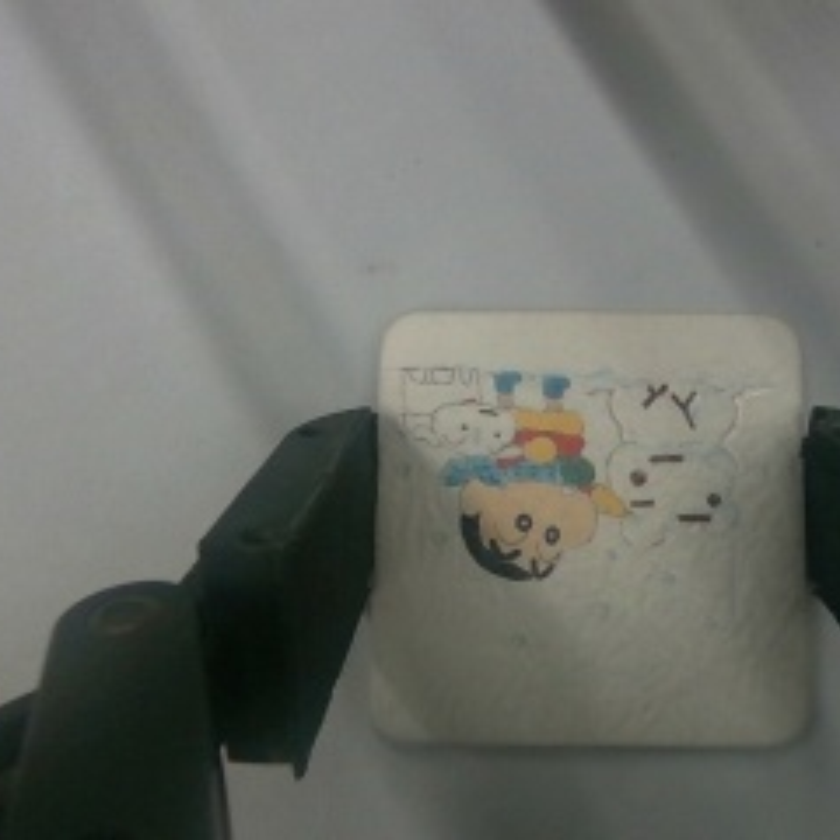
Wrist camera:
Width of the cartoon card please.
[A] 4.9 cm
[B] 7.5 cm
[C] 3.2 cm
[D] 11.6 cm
A

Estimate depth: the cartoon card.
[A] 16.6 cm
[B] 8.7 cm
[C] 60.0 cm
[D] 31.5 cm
B

